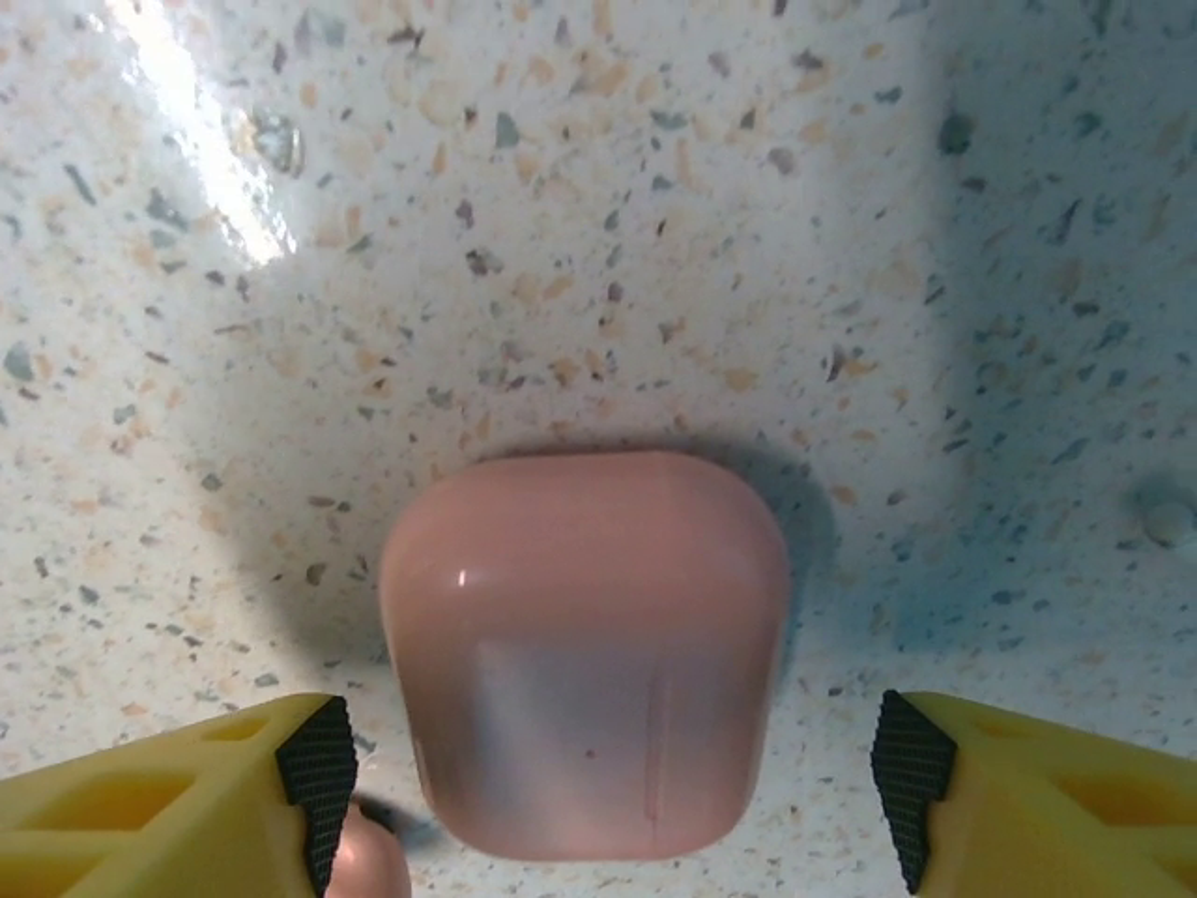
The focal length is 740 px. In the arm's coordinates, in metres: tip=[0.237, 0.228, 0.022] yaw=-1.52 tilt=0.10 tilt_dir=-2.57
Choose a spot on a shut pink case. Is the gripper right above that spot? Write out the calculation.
Shut pink case: at (584, 646)
Going straight down, the gripper lands at: (612, 728)
Gap right in the picture ≈ -0.004 m
Gap up in the picture ≈ 0.023 m
Picture right, in the arm's axes = (cos(yaw), sin(yaw)) = (cos(-1.52), sin(-1.52)) = (0.051, -0.999)
Picture up, in the arm's axes = (-sin(yaw), cos(yaw)) = (0.999, 0.051)
Move = gap right × picture right + gap up × picture up = -0.004 × (0.051, -0.999) + 0.023 × (0.999, 0.051) = (0.023, 0.005) m
New position = tip + move = (0.237, 0.228) + (0.023, 0.005) = (0.260, 0.233) m
Distance to move = √(0.023² + 0.005²) = 0.024 m
Lined up (within 0.02 m)? 0.024 ≥ 0.02, so no
